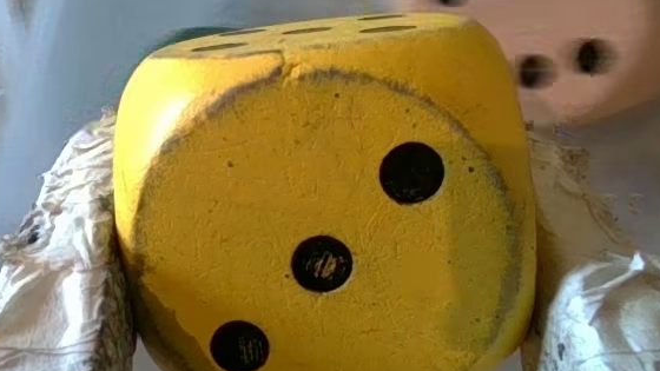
What's the distance from my viewpoint to the spot at pixel (0, 112)? 31.5 cm.
What's the distance from my viewpoint to the spot at pixel (35, 86)? 30.5 cm.
What's the distance from my viewpoint to the spot at pixel (621, 59)? 18.9 cm.
What's the distance from my viewpoint to the spot at pixel (541, 107)? 19.3 cm.
What's the distance from my viewpoint to the spot at pixel (4, 172)? 32.2 cm.
